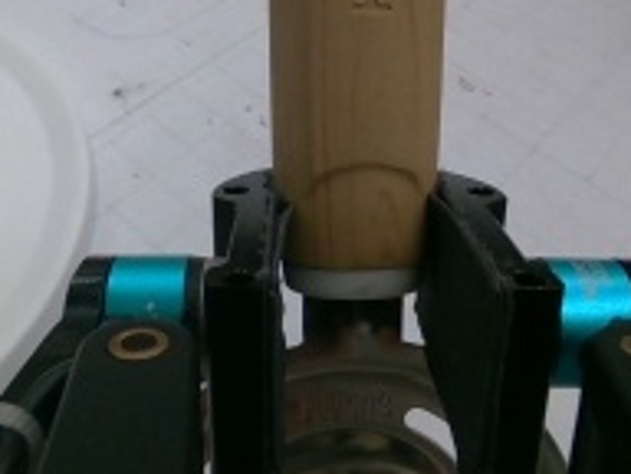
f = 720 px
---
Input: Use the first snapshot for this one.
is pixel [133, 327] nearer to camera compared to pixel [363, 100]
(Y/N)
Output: Y
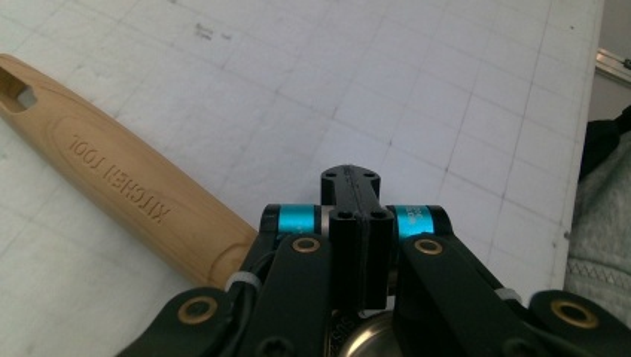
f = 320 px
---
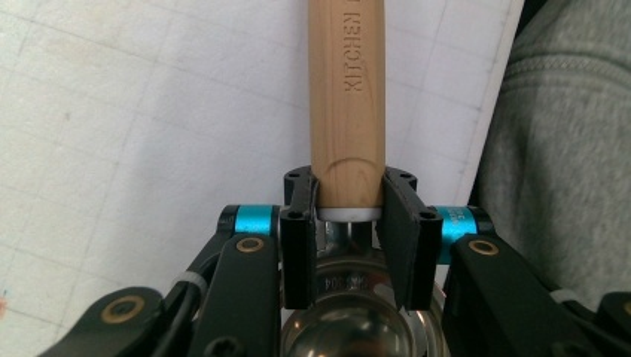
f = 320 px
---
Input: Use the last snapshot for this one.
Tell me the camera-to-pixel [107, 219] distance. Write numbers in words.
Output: one hundred fourteen millimetres
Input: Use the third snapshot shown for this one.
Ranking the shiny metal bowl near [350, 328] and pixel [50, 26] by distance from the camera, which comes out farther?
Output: pixel [50, 26]
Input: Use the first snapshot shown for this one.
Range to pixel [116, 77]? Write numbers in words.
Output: two hundred eighty-six millimetres
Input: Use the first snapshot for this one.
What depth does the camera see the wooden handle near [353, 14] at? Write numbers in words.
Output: ninety-one millimetres
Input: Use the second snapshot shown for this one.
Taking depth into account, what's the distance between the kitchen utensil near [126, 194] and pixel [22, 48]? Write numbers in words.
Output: eighty-two millimetres
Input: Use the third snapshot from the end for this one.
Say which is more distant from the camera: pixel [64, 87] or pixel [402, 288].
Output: pixel [64, 87]
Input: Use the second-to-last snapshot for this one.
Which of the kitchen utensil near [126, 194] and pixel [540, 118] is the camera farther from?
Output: pixel [540, 118]
